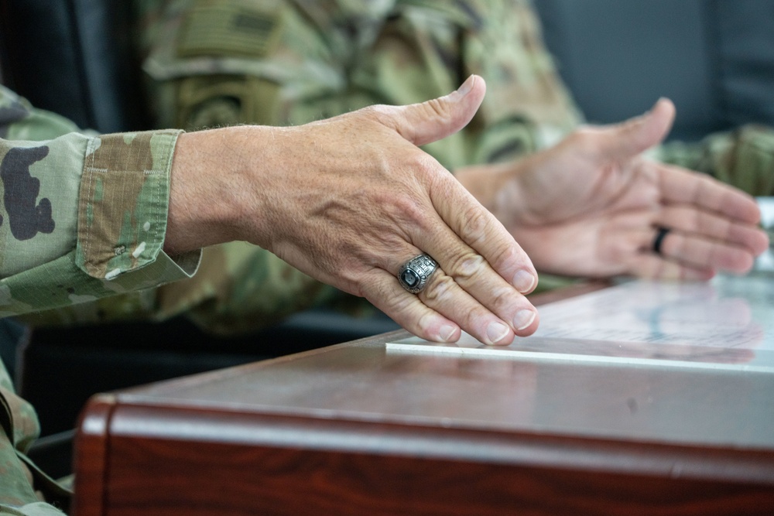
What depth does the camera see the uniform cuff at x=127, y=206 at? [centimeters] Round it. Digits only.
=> 74
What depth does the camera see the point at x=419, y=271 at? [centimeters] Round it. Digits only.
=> 76
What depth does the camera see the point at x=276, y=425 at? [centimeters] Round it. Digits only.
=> 56
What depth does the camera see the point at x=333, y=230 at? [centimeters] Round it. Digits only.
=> 77
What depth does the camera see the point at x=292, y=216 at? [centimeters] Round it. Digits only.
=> 76
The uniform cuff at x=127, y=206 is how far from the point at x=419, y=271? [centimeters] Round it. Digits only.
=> 18
